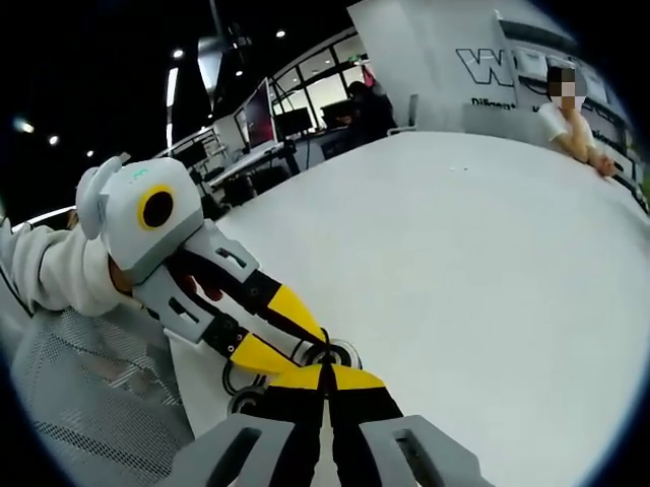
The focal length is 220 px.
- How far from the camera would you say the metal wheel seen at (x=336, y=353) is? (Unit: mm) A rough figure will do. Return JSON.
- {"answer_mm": 133}
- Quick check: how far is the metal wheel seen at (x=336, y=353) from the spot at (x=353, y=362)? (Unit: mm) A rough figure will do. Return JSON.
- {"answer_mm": 13}
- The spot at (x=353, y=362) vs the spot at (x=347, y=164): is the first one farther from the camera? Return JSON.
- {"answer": false}
